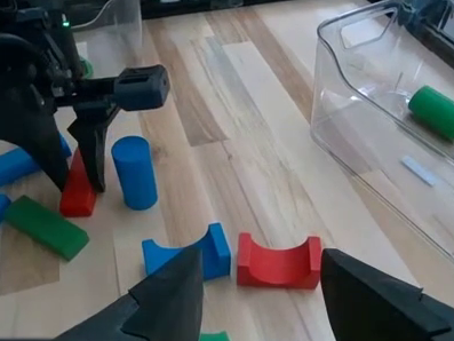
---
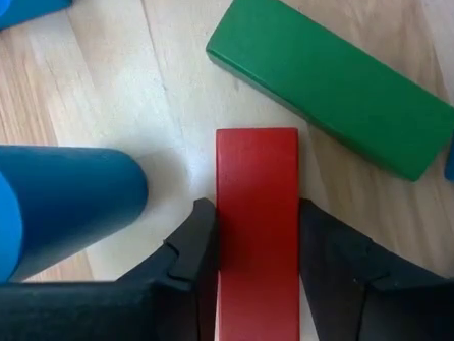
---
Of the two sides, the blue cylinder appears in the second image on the left.
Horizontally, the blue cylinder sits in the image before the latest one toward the left.
